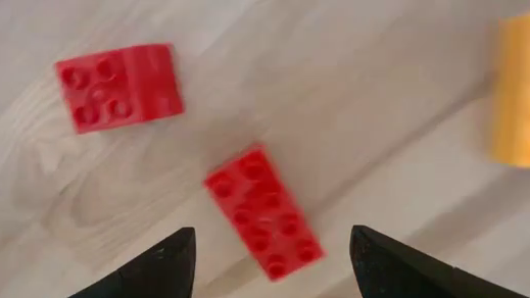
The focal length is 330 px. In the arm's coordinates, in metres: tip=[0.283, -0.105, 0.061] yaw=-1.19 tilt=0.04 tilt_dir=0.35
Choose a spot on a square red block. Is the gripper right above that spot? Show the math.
Square red block: at (116, 86)
Spot straight below the gripper: (263, 196)
Error right in the picture: about -0.064 m
Error up in the picture: about 0.050 m
Picture right, in the arm's axes = (cos(yaw), sin(yaw)) = (cos(-1.19), sin(-1.19)) = (0.372, -0.928)
Picture up, in the arm's axes = (-sin(yaw), cos(yaw)) = (0.928, 0.372)
Move = error right * picture right + error up * picture up = -0.064 * (0.372, -0.928) + 0.050 * (0.928, 0.372) = (0.023, 0.078) m
Goal = tip + move = (0.283, -0.105) + (0.023, 0.078) = (0.306, -0.027) m
Length of the move = sqrt(0.023^2 + 0.078^2) = 0.081 m
Lined up (within 0.02 m)? 0.081 >= 0.02, so no
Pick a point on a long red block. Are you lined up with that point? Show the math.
Long red block: at (265, 209)
Spot straight below the gripper: (263, 196)
Error right in the picture: about 0.001 m
Error up in the picture: about -0.007 m
Picture right, in the arm's axes = (cos(yaw), sin(yaw)) = (cos(-1.19), sin(-1.19)) = (0.372, -0.928)
Picture up, in the arm's axes = (-sin(yaw), cos(yaw)) = (0.928, 0.372)
Move = error right * picture right + error up * picture up = 0.001 * (0.372, -0.928) + (-0.007) * (0.928, 0.372) = (-0.006, -0.004) m
Goal = tip + move = (0.283, -0.105) + (-0.006, -0.004) = (0.277, -0.109) m
Length of the move = sqrt((-0.006)^2 + (-0.004)^2) = 0.007 m
Lined up (within 0.02 m)? 0.007 < 0.02, so yes
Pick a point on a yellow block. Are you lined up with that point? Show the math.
Yellow block: at (529, 97)
Spot straight below the gripper: (263, 196)
Error right in the picture: about 0.109 m
Error up in the picture: about 0.046 m
Picture right, in the arm's axes = (cos(yaw), sin(yaw)) = (cos(-1.19), sin(-1.19)) = (0.372, -0.928)
Picture up, in the arm's axes = (-sin(yaw), cos(yaw)) = (0.928, 0.372)
Move = error right * picture right + error up * picture up = 0.109 * (0.372, -0.928) + 0.046 * (0.928, 0.372) = (0.083, -0.084) m
Goal = tip + move = (0.283, -0.105) + (0.083, -0.084) = (0.366, -0.189) m
Length of the move = sqrt(0.083^2 + (-0.084)^2) = 0.118 m
Lined up (within 0.02 m)? 0.118 >= 0.02, so no
